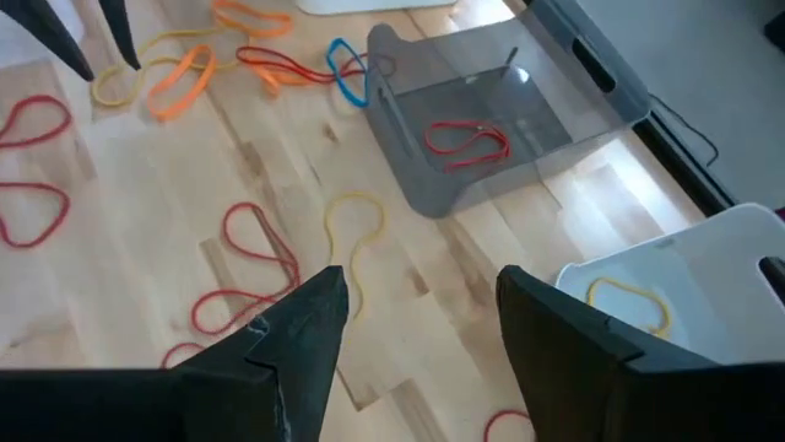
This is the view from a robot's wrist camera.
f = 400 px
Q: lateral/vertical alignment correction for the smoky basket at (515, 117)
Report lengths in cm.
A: right: 10.6, up: 1.2
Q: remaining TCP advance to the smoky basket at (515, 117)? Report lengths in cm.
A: 28.9
